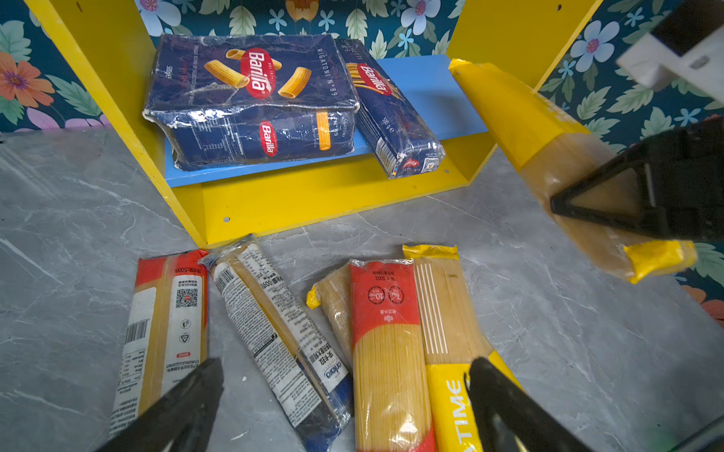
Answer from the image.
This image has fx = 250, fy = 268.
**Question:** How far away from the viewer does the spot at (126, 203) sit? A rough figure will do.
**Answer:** approximately 41 centimeters

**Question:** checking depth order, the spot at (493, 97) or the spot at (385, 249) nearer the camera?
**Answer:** the spot at (493, 97)

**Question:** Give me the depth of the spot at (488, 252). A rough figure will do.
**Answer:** approximately 44 centimeters

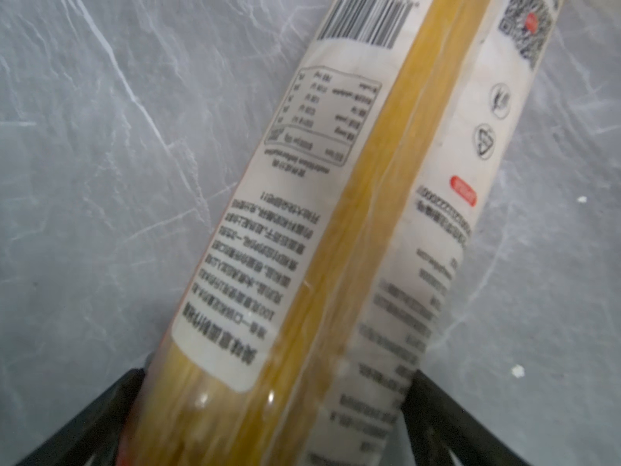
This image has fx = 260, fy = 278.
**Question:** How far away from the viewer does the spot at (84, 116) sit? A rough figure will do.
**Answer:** approximately 10 centimeters

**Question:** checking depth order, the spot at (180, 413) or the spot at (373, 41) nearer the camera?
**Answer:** the spot at (180, 413)

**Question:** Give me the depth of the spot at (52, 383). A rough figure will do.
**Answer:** approximately 8 centimeters

